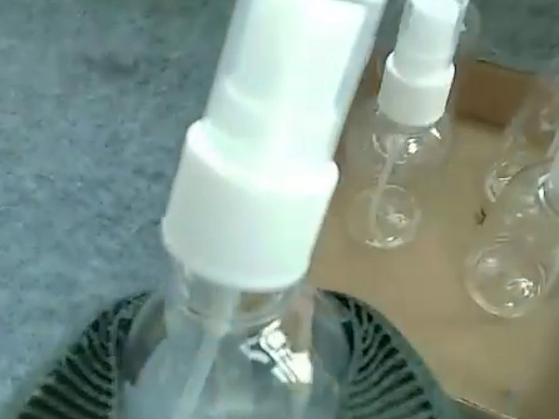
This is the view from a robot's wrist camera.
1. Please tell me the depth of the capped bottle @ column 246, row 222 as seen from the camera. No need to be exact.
8 centimetres.
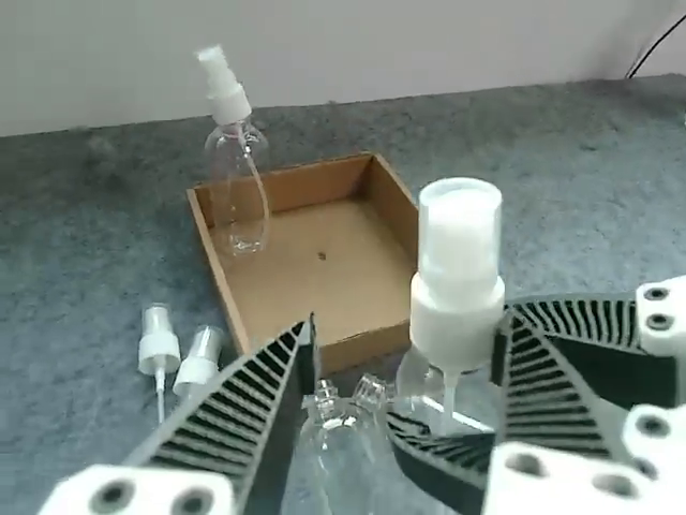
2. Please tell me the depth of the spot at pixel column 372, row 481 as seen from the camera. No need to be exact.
25 centimetres.
